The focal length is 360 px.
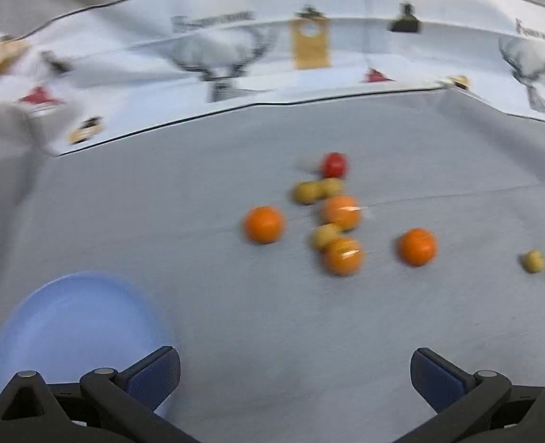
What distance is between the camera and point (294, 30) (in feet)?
1.750

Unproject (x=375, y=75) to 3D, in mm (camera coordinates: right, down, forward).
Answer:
(170, -253, 553)

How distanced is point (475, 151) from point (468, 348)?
29.9 centimetres

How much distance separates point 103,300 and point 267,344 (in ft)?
0.530

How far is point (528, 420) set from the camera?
54 mm

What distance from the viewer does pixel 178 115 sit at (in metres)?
0.515

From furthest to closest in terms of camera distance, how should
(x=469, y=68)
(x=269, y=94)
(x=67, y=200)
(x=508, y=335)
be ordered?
(x=469, y=68) → (x=269, y=94) → (x=67, y=200) → (x=508, y=335)

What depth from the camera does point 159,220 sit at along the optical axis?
0.389 meters

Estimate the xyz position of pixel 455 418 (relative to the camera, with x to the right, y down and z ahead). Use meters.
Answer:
(0.041, 0.044, 0.063)

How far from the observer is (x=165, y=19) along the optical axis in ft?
1.602

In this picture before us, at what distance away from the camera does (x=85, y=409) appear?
0.079 meters

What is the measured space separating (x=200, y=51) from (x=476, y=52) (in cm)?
50.5

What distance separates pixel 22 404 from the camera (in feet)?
0.228

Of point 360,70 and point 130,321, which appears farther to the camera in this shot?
point 360,70

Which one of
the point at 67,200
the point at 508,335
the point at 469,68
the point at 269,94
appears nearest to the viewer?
the point at 508,335

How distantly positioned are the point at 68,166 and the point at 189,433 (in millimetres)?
406

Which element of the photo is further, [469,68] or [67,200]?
[469,68]

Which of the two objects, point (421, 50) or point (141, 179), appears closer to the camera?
point (141, 179)

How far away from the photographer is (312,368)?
279 mm

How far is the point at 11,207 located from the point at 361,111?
0.500 metres

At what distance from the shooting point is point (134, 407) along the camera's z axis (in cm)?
7.2

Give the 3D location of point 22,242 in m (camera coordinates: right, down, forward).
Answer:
(-0.315, 0.016, 0.366)

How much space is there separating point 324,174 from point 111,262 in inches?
10.23
